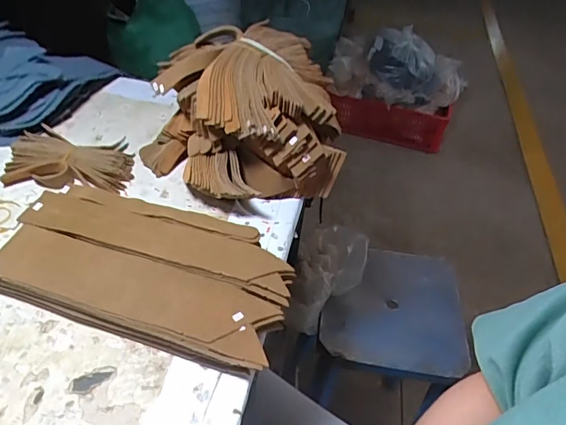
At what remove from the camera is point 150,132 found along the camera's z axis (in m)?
0.56

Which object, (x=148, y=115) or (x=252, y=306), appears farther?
(x=148, y=115)

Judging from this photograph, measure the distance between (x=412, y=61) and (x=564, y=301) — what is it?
170.5 centimetres

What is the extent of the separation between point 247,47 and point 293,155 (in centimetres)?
13.5

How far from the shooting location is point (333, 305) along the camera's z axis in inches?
31.08

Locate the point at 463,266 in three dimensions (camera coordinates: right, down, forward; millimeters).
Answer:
(580, 174, 1477)

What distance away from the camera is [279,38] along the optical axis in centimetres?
52.0

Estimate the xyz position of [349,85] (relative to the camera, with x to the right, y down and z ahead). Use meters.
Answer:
(0.281, -0.533, 1.933)

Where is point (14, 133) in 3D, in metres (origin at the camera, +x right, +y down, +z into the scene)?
(-0.307, -0.090, 0.526)

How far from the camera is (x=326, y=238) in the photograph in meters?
0.87

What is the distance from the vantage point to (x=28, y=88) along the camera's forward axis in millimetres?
509

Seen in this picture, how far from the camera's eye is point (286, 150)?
0.46 m

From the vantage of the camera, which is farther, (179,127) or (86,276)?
(179,127)

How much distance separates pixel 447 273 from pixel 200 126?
1.977 ft

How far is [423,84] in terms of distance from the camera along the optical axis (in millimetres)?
1904

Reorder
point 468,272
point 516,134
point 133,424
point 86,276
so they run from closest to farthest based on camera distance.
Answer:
point 133,424, point 86,276, point 468,272, point 516,134

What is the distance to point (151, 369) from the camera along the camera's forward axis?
0.35 metres

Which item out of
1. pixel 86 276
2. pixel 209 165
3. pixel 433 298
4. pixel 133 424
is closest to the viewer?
pixel 133 424

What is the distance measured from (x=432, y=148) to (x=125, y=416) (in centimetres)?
189.0

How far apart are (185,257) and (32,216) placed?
14.7 centimetres

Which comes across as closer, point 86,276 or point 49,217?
point 86,276

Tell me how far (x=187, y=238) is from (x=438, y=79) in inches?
69.21

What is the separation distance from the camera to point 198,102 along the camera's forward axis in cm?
45.6
